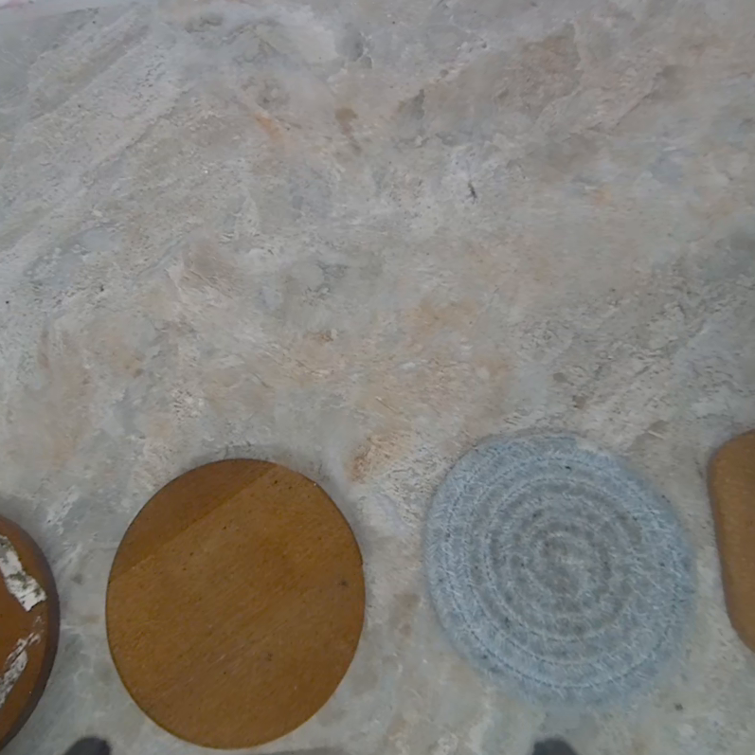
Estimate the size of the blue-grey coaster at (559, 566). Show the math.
Real span ≈ 10.0 cm
Edge pixels: (499, 679), (614, 456)
Span in the image = √((614 − 499)² + (679 − 456)²) = 251 px
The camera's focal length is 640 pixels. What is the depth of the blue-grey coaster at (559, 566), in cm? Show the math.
Distance from the camera = focal length × real span / span in the image = 640 × 10.0 / 251 = 25.5 cm
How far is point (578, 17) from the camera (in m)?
0.352
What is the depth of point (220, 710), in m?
0.251
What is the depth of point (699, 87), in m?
0.331
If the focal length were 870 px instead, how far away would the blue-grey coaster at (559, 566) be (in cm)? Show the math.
Distance from the camera = focal length × real span / span in the image = 870 × 10.0 / 251 = 34.7 cm
